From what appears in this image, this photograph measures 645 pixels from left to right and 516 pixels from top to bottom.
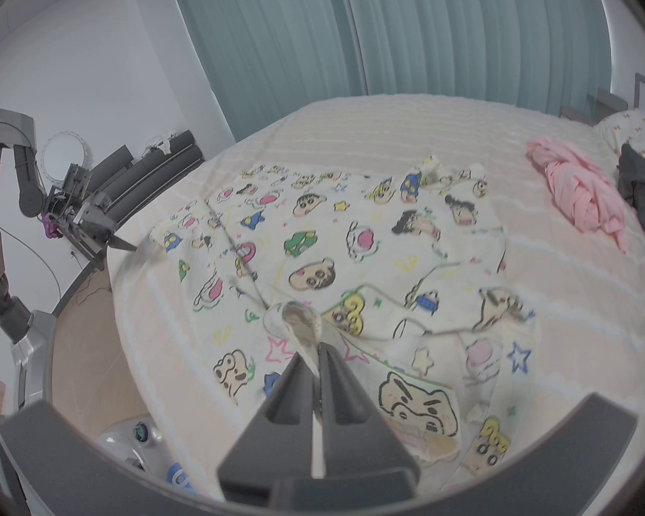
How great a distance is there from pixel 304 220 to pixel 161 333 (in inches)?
10.00

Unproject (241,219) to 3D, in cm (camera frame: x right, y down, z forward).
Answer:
(-14.1, -6.5, 32.6)

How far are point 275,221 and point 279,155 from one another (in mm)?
314

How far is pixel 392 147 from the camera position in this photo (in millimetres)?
399

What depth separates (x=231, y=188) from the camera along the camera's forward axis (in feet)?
1.391

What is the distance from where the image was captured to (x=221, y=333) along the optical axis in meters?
0.182

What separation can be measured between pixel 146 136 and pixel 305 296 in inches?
93.55

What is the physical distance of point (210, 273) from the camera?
23.5cm

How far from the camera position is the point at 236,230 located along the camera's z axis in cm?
31.0

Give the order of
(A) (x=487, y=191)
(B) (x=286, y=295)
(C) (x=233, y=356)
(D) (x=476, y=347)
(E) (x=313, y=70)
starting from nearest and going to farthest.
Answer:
(D) (x=476, y=347)
(C) (x=233, y=356)
(B) (x=286, y=295)
(A) (x=487, y=191)
(E) (x=313, y=70)

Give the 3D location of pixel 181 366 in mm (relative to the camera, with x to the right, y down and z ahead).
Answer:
(-154, 122, 175)

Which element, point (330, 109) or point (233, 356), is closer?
point (233, 356)

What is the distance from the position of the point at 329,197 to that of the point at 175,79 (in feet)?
7.526

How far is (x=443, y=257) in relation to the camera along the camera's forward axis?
18.3cm

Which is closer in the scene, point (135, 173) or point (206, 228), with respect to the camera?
point (206, 228)

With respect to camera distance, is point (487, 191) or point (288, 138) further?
point (288, 138)

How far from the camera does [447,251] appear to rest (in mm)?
186

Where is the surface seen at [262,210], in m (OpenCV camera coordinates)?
(-0.102, -0.080, 0.324)

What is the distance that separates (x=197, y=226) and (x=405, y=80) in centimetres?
138.7

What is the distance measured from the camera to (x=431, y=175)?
0.871 feet

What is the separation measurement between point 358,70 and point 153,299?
1550 millimetres

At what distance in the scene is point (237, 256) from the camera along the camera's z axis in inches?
9.82

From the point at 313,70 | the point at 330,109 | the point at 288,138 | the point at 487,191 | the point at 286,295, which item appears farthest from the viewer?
the point at 313,70
